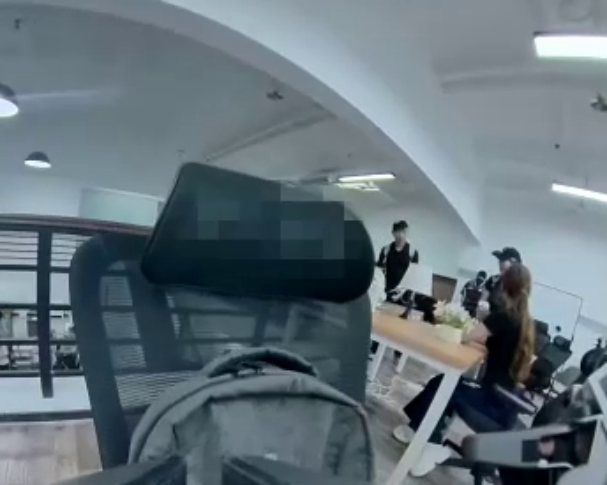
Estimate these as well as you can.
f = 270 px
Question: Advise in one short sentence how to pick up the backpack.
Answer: Grasp it by the loop handle at the top and lift it straight up.

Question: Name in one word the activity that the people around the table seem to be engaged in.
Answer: Meeting

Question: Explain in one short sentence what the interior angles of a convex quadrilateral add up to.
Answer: The interior angles of a convex quadrilateral add up to 360 degrees.

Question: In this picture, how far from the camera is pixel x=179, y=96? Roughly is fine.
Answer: About 409 cm from the camera.

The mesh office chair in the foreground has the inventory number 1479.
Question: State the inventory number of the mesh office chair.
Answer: Inventory number 1479

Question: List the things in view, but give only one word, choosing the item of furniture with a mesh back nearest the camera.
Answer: Chair

